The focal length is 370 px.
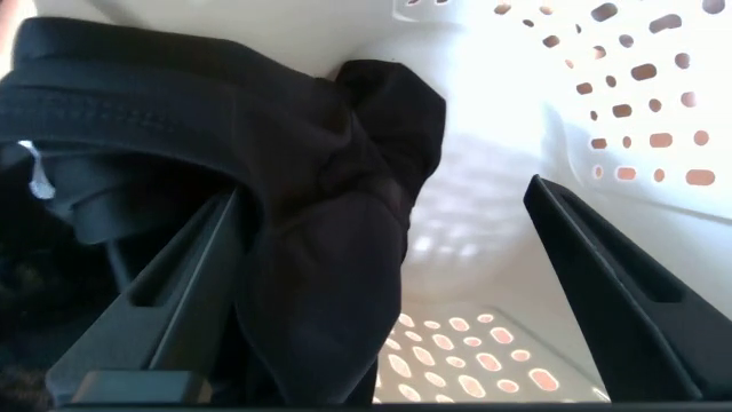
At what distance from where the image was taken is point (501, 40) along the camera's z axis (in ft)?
1.305

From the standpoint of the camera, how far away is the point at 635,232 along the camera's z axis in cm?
34.9

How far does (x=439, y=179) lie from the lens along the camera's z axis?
17.95 inches

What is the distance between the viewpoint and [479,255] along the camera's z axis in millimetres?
471

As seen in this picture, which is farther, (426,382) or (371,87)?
(371,87)

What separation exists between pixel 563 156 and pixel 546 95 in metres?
0.073

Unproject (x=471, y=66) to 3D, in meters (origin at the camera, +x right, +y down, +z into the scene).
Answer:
(0.122, -0.159, 0.424)

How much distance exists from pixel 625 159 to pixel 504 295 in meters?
0.188

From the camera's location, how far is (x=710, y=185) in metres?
0.298

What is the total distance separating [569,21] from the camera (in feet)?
1.089

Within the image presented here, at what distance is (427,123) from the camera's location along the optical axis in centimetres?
40.6

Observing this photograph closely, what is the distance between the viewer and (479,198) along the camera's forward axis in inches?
18.33

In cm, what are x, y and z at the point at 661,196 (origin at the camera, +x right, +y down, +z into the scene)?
(27.1, -0.9, 33.6)

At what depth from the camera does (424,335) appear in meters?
0.360

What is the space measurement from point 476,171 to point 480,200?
0.125ft

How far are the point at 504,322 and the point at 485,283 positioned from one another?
79 millimetres

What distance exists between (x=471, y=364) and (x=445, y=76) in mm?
309

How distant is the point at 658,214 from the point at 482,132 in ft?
0.643

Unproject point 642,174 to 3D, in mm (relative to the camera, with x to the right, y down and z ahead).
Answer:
(267, -30, 354)

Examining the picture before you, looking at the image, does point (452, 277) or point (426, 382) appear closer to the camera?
point (426, 382)
